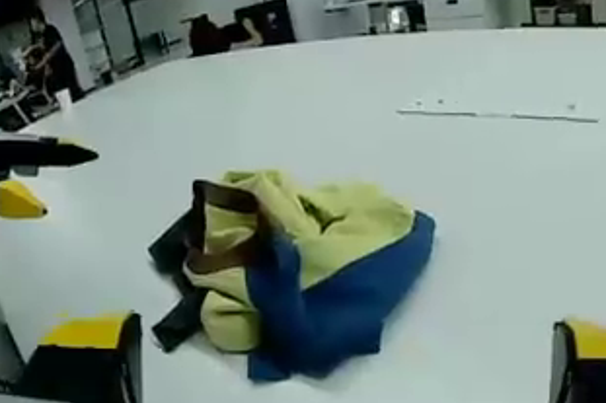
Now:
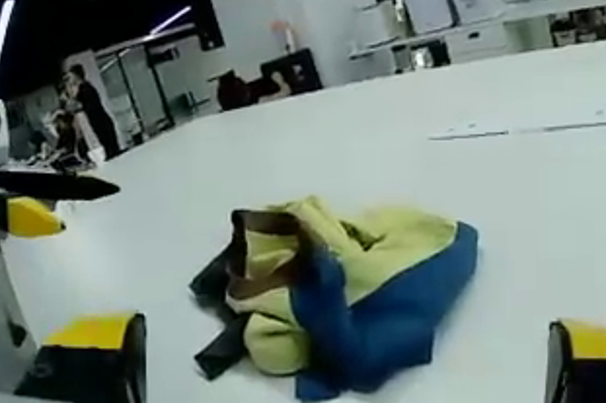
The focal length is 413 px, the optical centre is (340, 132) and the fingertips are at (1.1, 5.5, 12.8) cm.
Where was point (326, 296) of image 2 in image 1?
[282, 280]
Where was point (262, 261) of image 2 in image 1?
[220, 237]
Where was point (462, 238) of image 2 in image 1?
[419, 229]
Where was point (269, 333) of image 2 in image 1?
[225, 312]
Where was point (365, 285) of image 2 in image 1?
[320, 270]
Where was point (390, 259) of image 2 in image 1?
[347, 245]
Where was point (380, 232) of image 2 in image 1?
[339, 211]
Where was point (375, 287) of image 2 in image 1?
[330, 272]
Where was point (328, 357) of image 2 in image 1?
[279, 339]
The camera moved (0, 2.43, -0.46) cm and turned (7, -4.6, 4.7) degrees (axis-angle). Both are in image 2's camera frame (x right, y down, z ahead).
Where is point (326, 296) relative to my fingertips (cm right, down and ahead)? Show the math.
Match in image 1: (282, 280)
Lens distortion: small
Corrected for the turn = (282, 280) rotated by (-7, 4.6, -4.7) degrees = (328, 342)
Parallax in y = 342 - 296 = 46 px
Pixels from centre = 342 - 132 = 210 px
Depth = (focal length * move down - pixels from centre * move ahead) / parallax = (413 * 2.43 - 210 * (-0.46)) / 46 = (1003.59 - (-96.6)) / 46 = 1100.19 / 46 = 23.9 cm
Right of the camera ~ -0.9 cm
Down from the camera ~ 10.0 cm
Offset = (right, down, depth) - fingertips = (-0.9, 10.0, 23.9) - (1.1, 5.5, 12.8) = (-2.0, 4.5, 11.1) cm
Would closing now pinch that exact spot? no
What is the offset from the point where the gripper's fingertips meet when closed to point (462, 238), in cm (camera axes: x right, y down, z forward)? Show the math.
Match in image 1: (419, 229)
Lens distortion: too large to triangulate
Estimated depth ~ 30.1 cm
Right of the camera ~ 9.4 cm
Down from the camera ~ 8.1 cm
Offset = (right, down, depth) - fingertips = (9.4, 8.1, 30.1) - (1.1, 5.5, 12.8) = (8.3, 2.6, 17.3) cm
Would closing now pinch that exact spot? no
